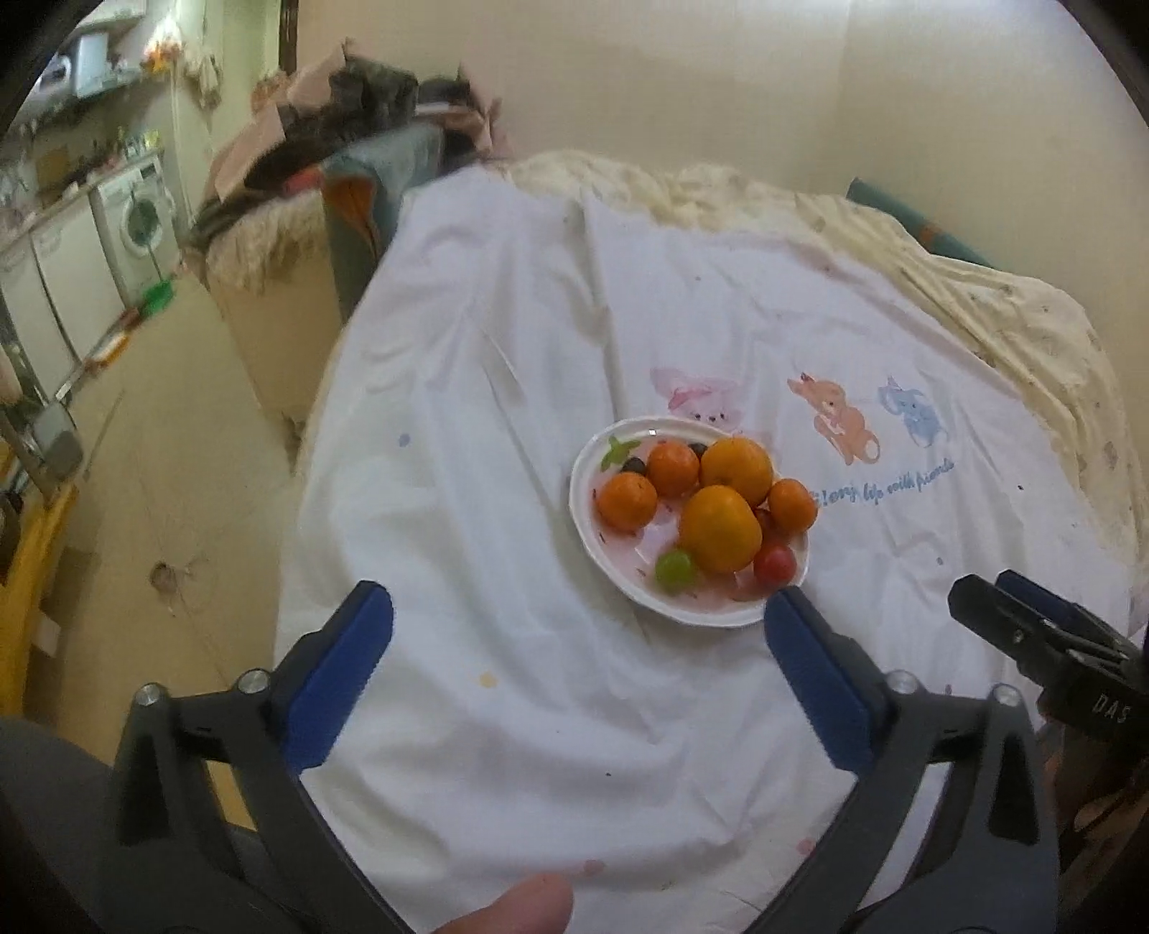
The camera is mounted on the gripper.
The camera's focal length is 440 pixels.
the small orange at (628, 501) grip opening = 43mm.
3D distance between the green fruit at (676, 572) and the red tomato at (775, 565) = 72mm.
